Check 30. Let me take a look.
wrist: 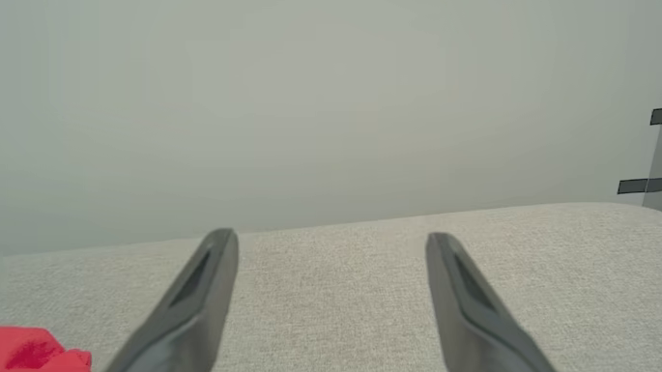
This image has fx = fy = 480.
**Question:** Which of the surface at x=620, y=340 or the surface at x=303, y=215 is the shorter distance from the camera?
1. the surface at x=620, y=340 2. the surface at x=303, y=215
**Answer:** 1. the surface at x=620, y=340

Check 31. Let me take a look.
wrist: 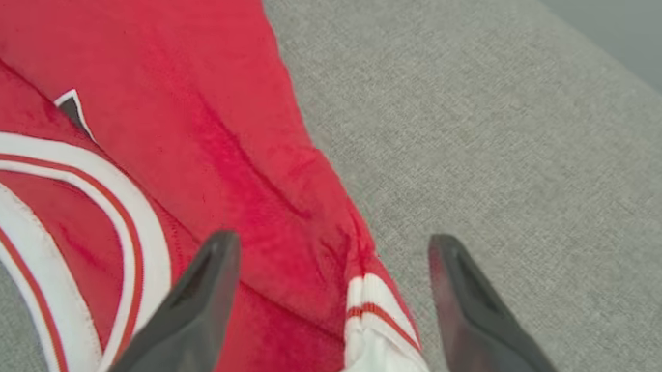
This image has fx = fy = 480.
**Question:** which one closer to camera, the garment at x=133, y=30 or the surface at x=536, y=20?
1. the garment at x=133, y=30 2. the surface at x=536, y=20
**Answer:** 1. the garment at x=133, y=30

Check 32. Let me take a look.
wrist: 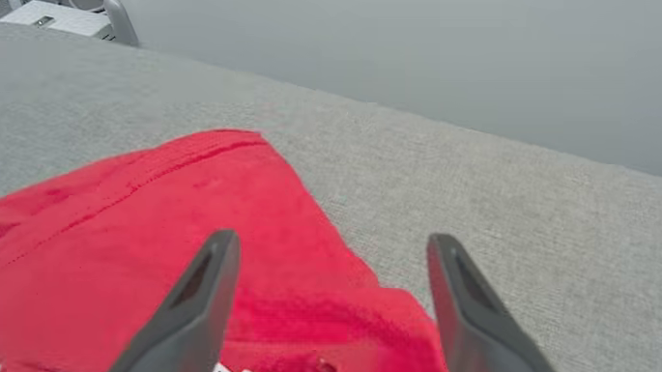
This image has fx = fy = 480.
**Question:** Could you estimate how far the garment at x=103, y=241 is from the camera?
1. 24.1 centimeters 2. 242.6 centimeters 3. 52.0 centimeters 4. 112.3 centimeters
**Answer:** 1. 24.1 centimeters

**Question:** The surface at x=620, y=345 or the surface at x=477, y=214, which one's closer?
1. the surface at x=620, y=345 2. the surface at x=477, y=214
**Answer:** 1. the surface at x=620, y=345

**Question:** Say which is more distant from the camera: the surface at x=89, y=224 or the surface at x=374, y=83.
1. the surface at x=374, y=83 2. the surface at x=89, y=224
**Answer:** 1. the surface at x=374, y=83

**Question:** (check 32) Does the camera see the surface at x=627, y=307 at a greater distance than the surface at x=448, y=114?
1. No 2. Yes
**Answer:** 1. No

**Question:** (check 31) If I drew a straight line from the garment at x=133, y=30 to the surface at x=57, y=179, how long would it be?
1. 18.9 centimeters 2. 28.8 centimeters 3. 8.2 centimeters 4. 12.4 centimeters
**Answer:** 3. 8.2 centimeters

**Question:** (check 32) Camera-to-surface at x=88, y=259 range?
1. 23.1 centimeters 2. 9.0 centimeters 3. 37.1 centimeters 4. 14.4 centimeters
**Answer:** 1. 23.1 centimeters

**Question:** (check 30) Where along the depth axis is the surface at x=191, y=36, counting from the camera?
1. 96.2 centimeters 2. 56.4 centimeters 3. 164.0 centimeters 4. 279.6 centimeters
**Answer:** 2. 56.4 centimeters

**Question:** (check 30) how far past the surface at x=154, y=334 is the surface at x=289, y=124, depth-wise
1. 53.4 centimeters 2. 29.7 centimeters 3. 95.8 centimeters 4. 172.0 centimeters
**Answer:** 1. 53.4 centimeters

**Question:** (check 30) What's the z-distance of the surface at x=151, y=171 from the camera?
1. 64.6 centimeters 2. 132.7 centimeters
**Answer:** 1. 64.6 centimeters

